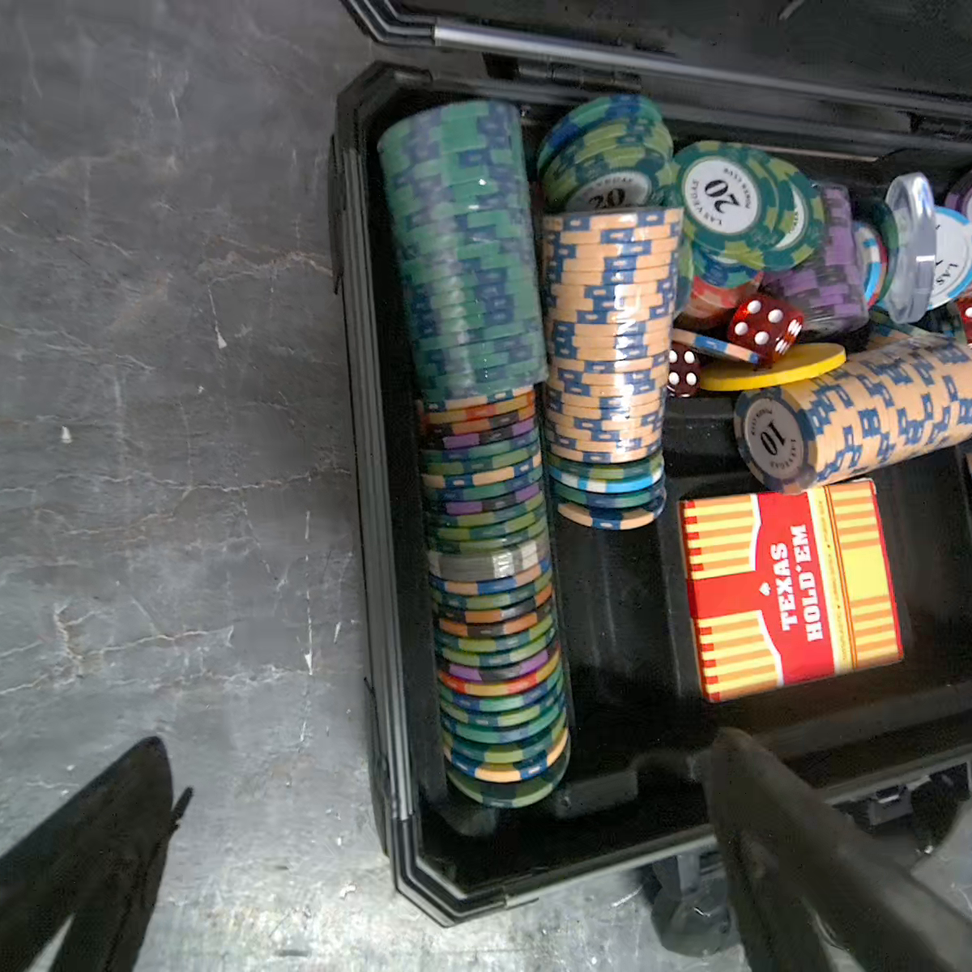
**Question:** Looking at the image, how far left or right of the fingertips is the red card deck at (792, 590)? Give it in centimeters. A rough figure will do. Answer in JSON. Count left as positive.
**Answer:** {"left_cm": -13}

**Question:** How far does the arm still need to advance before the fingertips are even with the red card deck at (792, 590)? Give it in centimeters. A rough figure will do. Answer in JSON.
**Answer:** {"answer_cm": 10}

